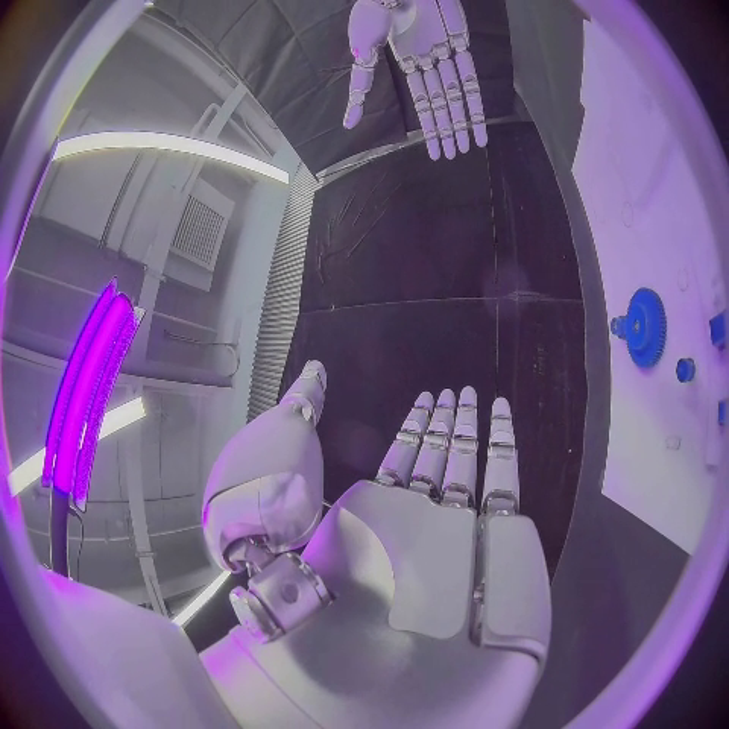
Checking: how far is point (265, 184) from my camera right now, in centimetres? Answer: 165.3 cm
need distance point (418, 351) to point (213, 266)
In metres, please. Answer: 1.856 m
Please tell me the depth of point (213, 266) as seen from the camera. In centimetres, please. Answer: 146.1 cm
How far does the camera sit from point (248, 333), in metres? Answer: 1.345 m
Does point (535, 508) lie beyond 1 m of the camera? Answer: No
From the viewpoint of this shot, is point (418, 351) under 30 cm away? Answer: No
